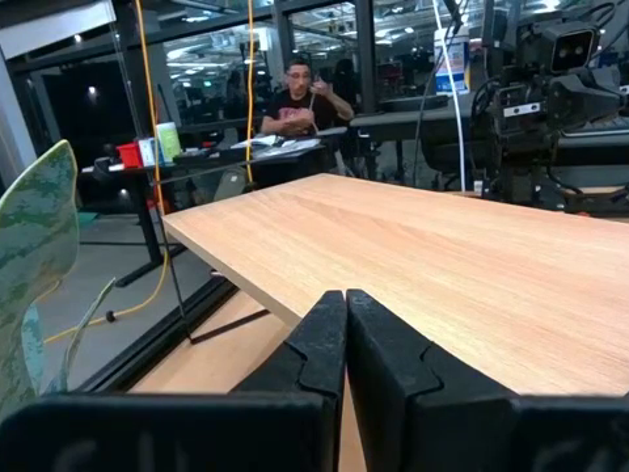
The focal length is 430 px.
- does the spot at pixel (224, 378) sit further than 60 cm away from the lens
(Y/N)
- N
- Tell me the distance from the viewpoint to the spot at pixel (439, 114). Tell me briefly.
- 108.2 cm or so.
- Estimate depth: the spot at pixel (324, 203). Answer in a sentence.
- It's roughly 38.9 cm from the lens.
- The spot at pixel (245, 277): more than 20 cm from the lens or not? (Y/N)
- Y
- What is the depth value of the spot at pixel (98, 129)? Tell me briefly.
- 347.6 cm.
- Out of the spot at pixel (351, 202) and the spot at pixel (72, 123), which is closer in? Answer in a sentence.
- The spot at pixel (351, 202) is closest.
- How far is the spot at pixel (351, 202) from the spot at pixel (72, 123)? Tell me briefly.
- roughly 377.7 cm
